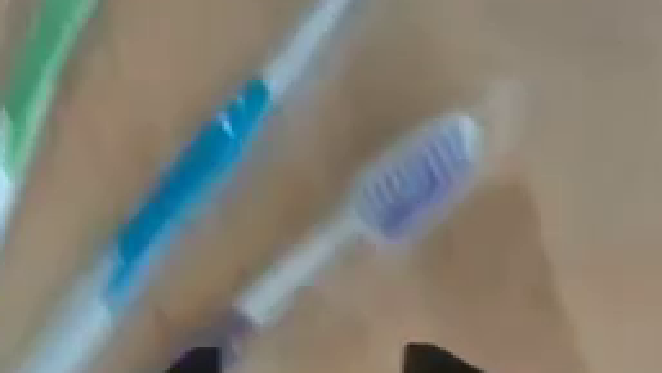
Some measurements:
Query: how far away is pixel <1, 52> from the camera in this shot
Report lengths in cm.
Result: Roughly 19.0 cm.
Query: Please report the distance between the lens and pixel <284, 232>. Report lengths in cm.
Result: Roughly 19.5 cm.
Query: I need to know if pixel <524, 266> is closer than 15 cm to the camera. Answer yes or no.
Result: No.
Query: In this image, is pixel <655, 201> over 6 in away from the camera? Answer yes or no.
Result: Yes.
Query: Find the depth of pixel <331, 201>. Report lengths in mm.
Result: Roughly 193 mm.
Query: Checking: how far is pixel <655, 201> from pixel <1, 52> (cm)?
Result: Roughly 15.1 cm.
